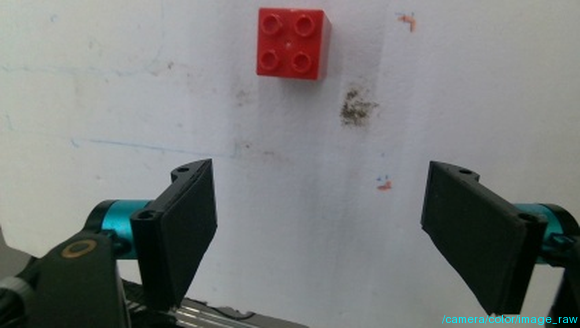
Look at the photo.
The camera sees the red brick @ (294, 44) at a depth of 13.9cm.
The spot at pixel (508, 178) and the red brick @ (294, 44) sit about 14.5cm from each other.
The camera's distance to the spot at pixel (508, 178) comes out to 17.3cm.
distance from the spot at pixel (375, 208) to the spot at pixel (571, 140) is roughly 11.1cm
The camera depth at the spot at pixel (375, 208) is 19.5cm.
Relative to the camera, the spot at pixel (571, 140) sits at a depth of 16.1cm.
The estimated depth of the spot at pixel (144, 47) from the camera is 19.8cm.
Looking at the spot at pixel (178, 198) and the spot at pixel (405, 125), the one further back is the spot at pixel (405, 125).
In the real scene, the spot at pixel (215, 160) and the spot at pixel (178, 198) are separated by 13.6cm, point to point.
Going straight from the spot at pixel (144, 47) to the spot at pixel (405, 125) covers 17.7cm.
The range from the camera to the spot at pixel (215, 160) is 21.0cm.
